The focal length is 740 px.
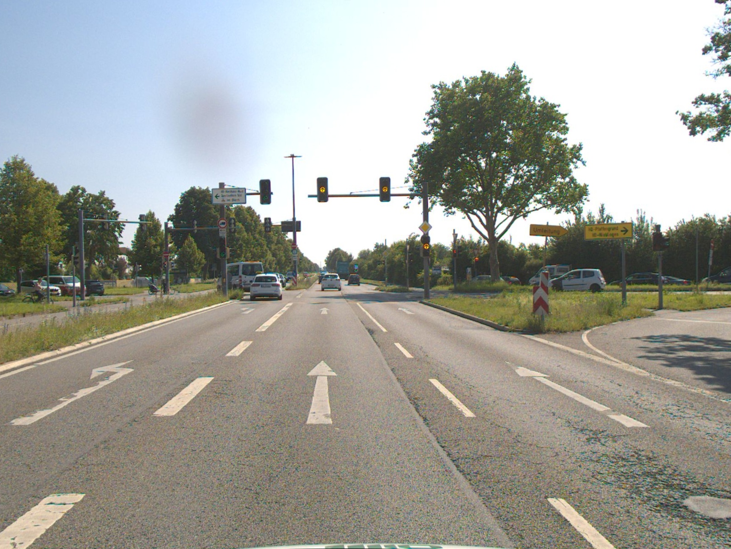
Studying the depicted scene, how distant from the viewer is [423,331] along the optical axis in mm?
20387

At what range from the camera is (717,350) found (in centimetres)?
1579

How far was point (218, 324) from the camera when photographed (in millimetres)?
22481

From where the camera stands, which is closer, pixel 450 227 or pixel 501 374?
pixel 501 374

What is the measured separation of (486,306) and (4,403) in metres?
22.1

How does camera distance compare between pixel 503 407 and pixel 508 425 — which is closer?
pixel 508 425

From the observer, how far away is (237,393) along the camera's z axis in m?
9.72

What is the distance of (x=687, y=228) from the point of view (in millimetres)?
60816

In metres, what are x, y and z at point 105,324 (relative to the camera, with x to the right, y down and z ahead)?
(-6.84, 1.25, 19.21)

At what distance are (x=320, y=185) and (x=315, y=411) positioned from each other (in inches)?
1407

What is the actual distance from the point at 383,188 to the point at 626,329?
24.1m

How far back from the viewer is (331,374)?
11.6 metres

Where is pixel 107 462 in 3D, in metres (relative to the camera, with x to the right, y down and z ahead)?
(-2.14, 1.48, 6.06)

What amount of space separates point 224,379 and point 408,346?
5936 millimetres

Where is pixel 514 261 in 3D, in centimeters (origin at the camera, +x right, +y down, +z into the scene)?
(1509, -121, 7537)

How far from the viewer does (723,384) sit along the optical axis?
1088 cm

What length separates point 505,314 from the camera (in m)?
24.8

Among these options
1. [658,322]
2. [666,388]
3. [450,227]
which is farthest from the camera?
[450,227]

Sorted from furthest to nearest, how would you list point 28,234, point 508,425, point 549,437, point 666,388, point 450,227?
point 28,234 → point 450,227 → point 666,388 → point 508,425 → point 549,437

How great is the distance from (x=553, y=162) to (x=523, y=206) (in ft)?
12.8

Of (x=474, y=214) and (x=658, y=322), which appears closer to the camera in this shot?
(x=658, y=322)

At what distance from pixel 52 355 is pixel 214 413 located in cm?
683

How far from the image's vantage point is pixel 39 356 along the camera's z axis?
13.2 m
